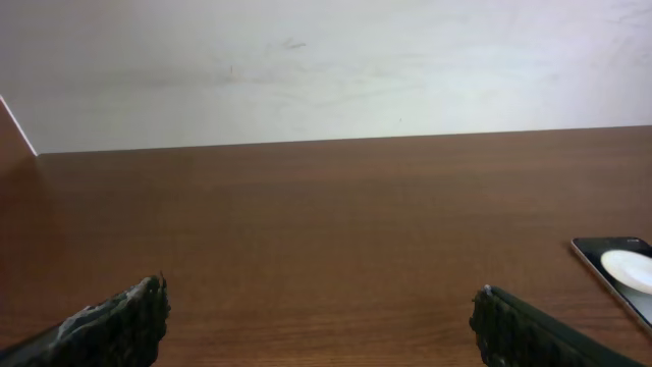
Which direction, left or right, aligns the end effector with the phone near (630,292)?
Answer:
Right.
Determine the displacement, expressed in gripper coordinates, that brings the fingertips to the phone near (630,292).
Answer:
Right 27.0 cm, then down 14.2 cm, then forward 15.0 cm.
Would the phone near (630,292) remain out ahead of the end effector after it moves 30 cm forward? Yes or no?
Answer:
No.
